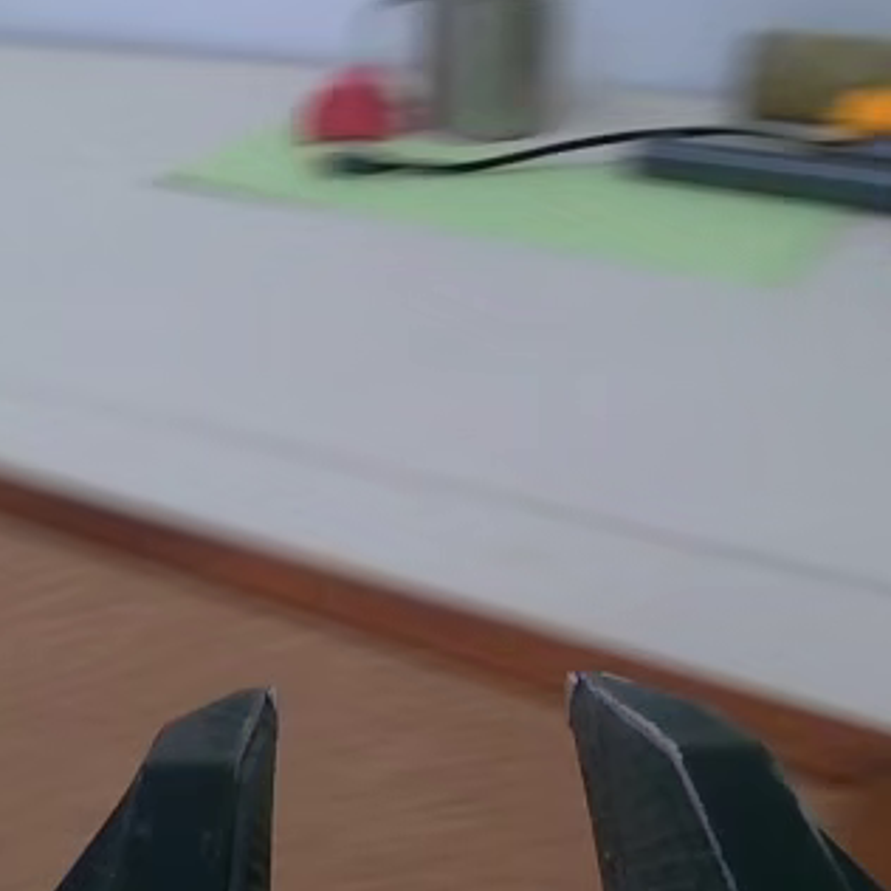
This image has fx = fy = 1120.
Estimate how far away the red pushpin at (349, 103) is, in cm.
54.1
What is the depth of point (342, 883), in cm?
19.4
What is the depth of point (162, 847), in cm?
7.1
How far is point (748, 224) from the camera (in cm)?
44.3
